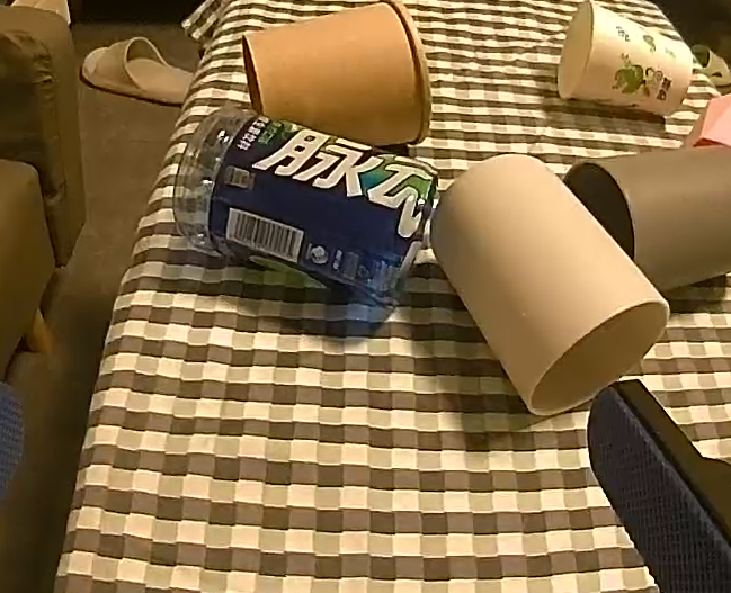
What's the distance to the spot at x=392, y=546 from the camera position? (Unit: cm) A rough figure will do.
approx. 25 centimetres
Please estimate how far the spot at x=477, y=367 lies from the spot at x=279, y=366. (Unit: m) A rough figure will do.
approx. 0.09 metres
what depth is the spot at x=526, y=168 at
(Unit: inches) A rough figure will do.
approx. 12 inches
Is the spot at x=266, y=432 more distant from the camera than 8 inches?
yes
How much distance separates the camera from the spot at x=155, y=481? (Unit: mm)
approx. 258 millimetres
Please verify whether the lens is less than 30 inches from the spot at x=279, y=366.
yes
